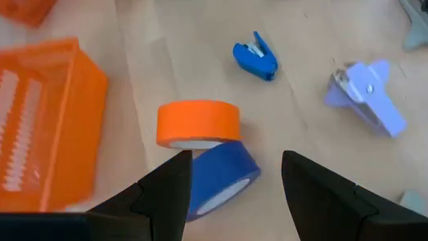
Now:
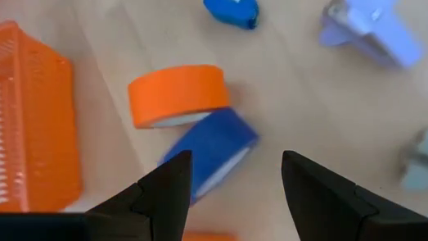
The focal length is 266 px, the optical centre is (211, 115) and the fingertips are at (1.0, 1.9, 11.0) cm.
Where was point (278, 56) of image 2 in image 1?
[288, 106]
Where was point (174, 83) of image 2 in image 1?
[198, 112]
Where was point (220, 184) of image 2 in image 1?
[219, 208]
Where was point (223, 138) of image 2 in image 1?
[229, 165]
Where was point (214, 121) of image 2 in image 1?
[224, 150]
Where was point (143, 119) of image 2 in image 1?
[165, 138]
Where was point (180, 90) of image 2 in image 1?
[202, 119]
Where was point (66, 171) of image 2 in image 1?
[83, 173]
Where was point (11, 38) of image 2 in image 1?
[68, 51]
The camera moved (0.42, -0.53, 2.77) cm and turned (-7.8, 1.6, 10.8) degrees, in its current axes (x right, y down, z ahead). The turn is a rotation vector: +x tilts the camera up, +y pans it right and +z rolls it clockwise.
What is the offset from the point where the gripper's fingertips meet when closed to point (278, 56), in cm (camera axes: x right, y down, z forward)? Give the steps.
Same point in image 1: (288, 106)
Lens distortion: small
Corrected for the turn = (288, 106) rotated by (7.8, -1.6, -10.8) degrees = (275, 56)
Parallax in x = 275 - 278 = -3 px, too small to triangulate
Estimated depth: about 17.8 cm
Right of the camera = (x - centre x) * depth / focal length = (278 - 211) * 17.8 / 266 = 4.5 cm
Down from the camera = (y - centre y) * depth / focal length = (56 - 115) * 17.8 / 266 = -3.9 cm
Offset = (right, down, depth) - fingertips = (4.5, -3.9, 17.8) - (1.0, 1.9, 11.0) = (3.5, -5.8, 6.8) cm
If I closed now, would that point be between the fingertips? no
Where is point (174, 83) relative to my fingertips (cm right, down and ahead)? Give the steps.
Same point in image 1: (198, 112)
Lens distortion: small
Corrected for the turn = (198, 112) rotated by (7.8, -1.6, -10.8) degrees = (187, 79)
Parallax in x = 187 - 174 = 13 px
Pixels from centre = 187 - 211 = -24 px
Depth = (focal length * move right - pixels from centre * move ahead) / parallax = (266 * 0.42 - (-24) * 2.77) / 13 = (111.72 - (-66.48)) / 13 = 178.2 / 13 = 13.7 cm
Right of the camera = (x - centre x) * depth / focal length = (174 - 211) * 13.7 / 266 = -1.9 cm
Down from the camera = (y - centre y) * depth / focal length = (83 - 115) * 13.7 / 266 = -1.6 cm
Offset = (right, down, depth) - fingertips = (-1.9, -1.6, 13.7) - (1.0, 1.9, 11.0) = (-2.9, -3.5, 2.7) cm
If I closed now, would that point be between the fingertips? no
